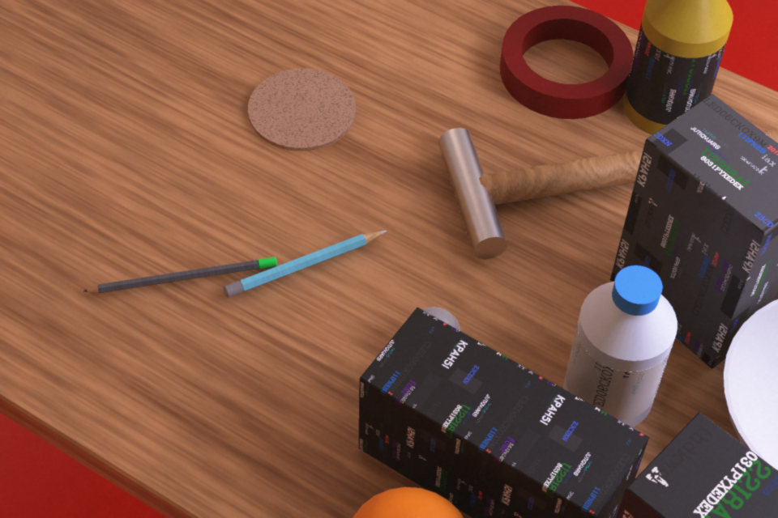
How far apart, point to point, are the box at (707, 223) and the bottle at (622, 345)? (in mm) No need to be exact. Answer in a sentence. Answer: They're about 100 mm apart.
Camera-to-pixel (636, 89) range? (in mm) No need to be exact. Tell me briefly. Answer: Maybe 1126 mm.
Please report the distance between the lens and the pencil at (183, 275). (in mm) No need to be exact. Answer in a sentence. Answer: It's roughly 1042 mm from the lens.
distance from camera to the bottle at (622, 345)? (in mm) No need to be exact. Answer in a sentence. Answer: It's 905 mm away.
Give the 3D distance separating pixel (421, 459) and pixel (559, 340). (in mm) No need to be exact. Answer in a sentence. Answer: That's roughly 162 mm.
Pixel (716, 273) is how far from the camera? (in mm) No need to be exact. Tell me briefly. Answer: Approximately 945 mm.
